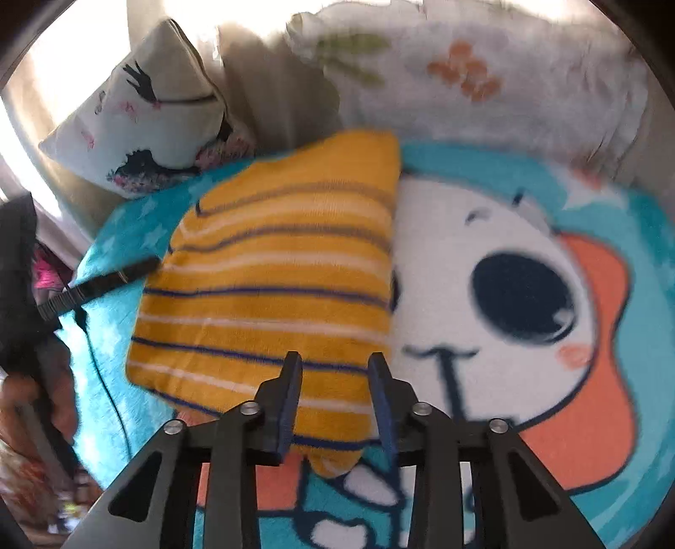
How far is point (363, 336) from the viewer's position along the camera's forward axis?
141 mm

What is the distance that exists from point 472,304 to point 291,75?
13.10 inches

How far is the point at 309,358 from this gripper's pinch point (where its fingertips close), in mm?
17

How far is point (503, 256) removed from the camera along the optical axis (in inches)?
7.40

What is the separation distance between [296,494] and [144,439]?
0.17 m

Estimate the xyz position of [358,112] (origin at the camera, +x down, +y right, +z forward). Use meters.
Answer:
(-0.218, 0.030, 0.266)

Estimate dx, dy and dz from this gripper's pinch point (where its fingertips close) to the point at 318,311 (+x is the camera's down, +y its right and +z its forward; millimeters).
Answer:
(-24, -10, 16)

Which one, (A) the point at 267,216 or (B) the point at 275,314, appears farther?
(A) the point at 267,216

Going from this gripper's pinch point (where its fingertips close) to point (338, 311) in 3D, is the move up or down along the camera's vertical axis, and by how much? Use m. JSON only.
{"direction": "up", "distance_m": 0.025}

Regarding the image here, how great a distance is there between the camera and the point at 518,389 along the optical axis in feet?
0.46

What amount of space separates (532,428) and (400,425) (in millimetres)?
141

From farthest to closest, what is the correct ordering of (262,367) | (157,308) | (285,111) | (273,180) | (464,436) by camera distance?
(285,111) > (273,180) > (157,308) > (262,367) > (464,436)

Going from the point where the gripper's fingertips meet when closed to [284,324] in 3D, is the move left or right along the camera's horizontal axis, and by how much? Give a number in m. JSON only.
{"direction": "left", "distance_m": 0.030}

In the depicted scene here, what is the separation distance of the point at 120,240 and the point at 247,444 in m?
0.47

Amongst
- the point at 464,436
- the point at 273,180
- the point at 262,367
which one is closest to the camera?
the point at 464,436

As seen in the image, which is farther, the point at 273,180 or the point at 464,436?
the point at 273,180

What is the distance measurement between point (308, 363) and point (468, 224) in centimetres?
18.5

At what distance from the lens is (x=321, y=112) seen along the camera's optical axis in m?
0.29

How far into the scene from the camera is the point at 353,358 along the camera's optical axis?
5.36 inches

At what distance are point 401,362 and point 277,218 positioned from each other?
132 mm

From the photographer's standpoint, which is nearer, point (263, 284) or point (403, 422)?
point (403, 422)

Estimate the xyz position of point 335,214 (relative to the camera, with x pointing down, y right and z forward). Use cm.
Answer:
(-5.0, 0.1, 16.7)

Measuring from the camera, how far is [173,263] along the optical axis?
183 mm

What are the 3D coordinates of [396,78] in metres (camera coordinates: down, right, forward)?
(-0.222, 0.065, 0.199)

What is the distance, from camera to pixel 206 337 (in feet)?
0.52

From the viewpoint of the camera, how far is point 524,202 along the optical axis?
0.682ft

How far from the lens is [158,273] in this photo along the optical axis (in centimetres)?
18.2
